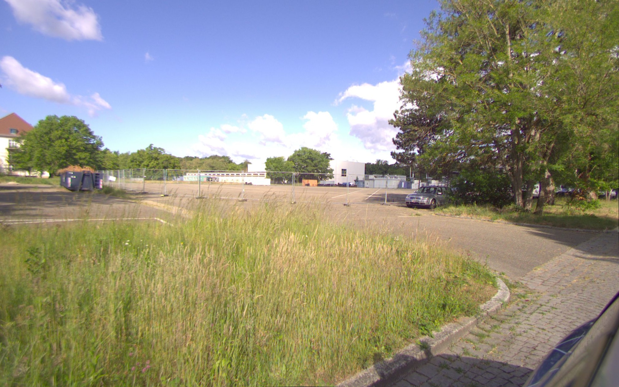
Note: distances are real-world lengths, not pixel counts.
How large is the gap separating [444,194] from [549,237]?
8.84m

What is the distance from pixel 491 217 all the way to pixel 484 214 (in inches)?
21.1

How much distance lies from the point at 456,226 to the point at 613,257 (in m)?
4.57

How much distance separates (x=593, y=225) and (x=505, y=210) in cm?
380

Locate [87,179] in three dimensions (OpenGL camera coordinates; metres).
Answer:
(-17.88, 0.81, -26.30)

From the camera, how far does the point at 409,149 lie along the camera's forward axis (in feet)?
78.2

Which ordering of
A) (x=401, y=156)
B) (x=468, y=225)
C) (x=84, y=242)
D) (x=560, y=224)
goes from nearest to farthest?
(x=84, y=242) < (x=468, y=225) < (x=560, y=224) < (x=401, y=156)

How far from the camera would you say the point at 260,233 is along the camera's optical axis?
521 centimetres

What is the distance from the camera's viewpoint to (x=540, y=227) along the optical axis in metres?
12.4

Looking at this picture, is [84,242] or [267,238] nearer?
[84,242]

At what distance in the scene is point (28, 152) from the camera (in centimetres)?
7284

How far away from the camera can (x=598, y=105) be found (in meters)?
11.7

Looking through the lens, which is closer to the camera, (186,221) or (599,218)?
(186,221)

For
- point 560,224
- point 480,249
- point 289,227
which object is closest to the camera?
point 289,227

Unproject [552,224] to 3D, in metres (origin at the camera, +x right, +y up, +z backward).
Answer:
(9.86, -1.35, -12.80)

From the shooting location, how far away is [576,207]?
18.3 m

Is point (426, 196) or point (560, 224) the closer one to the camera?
point (560, 224)

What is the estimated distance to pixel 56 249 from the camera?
13.6ft

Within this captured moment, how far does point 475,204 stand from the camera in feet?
56.5

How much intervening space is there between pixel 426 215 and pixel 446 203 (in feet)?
12.0

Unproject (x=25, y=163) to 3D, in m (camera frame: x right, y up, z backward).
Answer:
(-63.42, 5.84, -72.43)

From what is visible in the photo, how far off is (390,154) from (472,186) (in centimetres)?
830

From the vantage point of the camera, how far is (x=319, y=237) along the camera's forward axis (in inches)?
251
